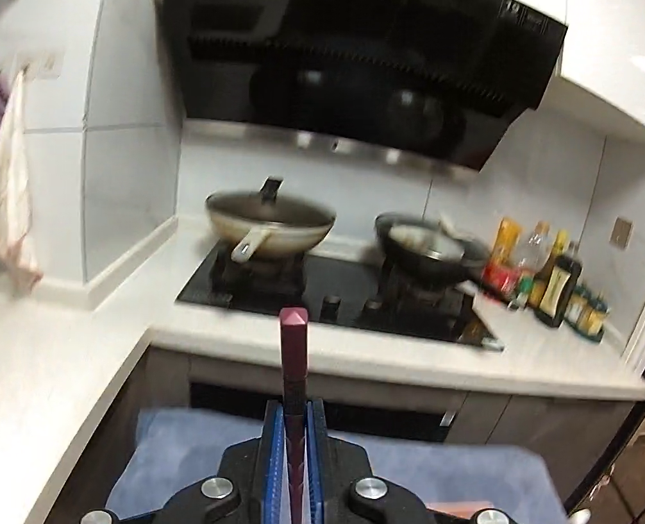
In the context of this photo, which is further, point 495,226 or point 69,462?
point 495,226

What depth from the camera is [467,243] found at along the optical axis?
3.340 ft

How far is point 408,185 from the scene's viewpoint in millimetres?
1219

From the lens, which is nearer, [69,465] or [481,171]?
[69,465]

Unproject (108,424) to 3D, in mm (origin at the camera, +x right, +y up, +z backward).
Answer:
(-363, -270, -555)

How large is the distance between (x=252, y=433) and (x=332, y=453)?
53.3 cm

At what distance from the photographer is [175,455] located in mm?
486

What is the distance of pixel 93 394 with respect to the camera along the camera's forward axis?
1.588ft

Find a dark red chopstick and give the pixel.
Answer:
(293, 367)

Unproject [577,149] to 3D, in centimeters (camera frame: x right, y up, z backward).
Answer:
(92.6, 43.5, -117.8)

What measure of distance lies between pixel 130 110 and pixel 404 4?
2.049 ft

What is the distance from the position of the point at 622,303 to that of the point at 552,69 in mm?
760

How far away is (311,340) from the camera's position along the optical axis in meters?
0.755

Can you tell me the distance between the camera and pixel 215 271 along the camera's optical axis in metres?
0.914

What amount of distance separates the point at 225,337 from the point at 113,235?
34.9cm

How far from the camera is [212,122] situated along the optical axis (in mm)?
1075

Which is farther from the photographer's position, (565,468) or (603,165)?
(603,165)

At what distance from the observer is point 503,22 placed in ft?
2.251
